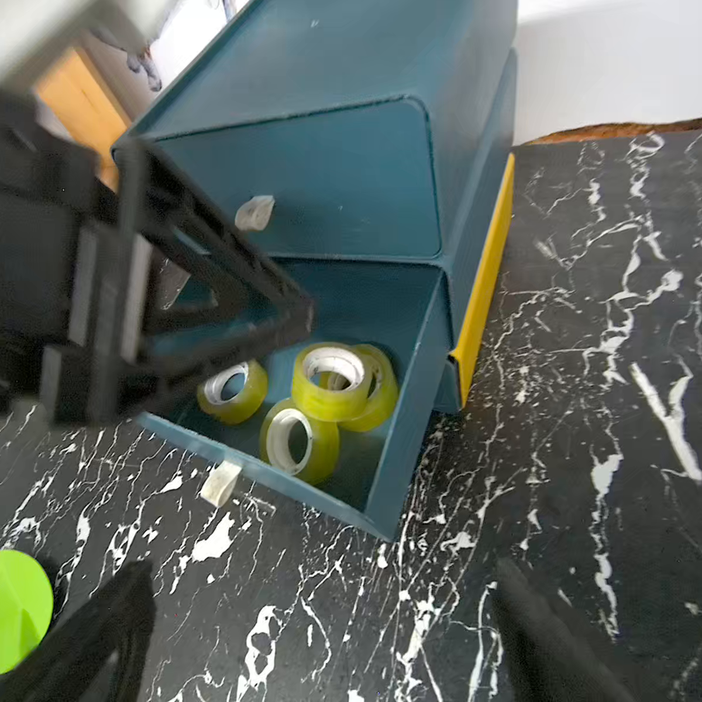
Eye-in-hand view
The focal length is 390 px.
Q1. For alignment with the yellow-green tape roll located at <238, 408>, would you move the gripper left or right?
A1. Left

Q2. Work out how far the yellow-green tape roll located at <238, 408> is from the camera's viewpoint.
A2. ~27.4 centimeters

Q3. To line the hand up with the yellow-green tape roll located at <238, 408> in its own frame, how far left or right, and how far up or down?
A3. 6.2 centimeters to the left, 6.5 centimeters down

